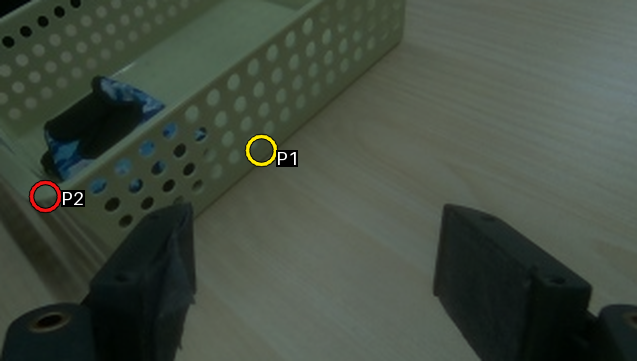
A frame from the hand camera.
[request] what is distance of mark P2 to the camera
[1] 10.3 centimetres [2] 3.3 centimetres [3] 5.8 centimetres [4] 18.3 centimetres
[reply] [4]
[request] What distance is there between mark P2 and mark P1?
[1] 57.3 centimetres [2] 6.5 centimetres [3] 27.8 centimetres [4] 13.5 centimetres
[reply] [4]
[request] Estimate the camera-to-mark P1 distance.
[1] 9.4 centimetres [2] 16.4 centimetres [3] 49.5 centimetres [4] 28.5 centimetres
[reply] [4]
